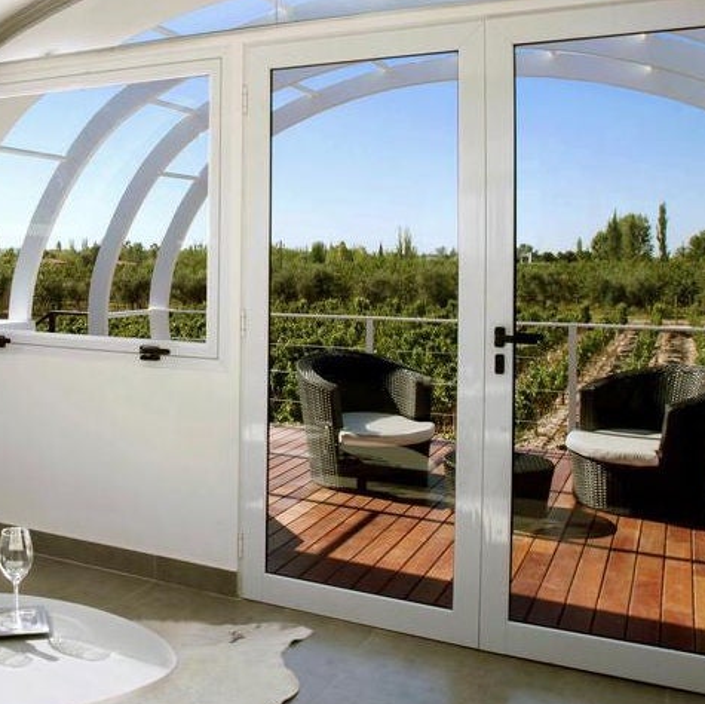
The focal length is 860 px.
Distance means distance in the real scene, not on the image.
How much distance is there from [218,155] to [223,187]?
0.50 feet

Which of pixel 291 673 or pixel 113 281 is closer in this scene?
pixel 291 673

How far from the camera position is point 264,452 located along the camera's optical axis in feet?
12.2

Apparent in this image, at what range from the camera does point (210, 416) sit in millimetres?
3798

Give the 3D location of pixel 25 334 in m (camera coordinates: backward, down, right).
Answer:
(-4.26, -0.09, -1.65)

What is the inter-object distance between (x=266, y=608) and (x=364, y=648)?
53cm

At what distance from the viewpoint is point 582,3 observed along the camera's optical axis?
3078 millimetres

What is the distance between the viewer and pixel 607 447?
3.20 meters

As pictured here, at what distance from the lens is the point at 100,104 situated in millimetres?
4063

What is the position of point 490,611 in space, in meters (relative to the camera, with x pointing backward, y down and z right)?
(-3.37, 0.96, 0.51)

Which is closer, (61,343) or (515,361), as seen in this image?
(515,361)

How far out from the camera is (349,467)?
3568 millimetres

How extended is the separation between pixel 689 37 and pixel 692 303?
938 mm

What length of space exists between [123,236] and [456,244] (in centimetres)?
163

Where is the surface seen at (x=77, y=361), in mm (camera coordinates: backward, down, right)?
(-4072, 42, -1317)

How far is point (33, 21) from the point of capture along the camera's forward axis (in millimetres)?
4089

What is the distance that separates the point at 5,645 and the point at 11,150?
111 inches

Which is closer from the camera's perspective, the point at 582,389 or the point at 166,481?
the point at 582,389

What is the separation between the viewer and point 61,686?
217cm

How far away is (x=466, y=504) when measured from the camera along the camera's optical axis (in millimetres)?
3388

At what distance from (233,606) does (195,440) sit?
2.33 feet
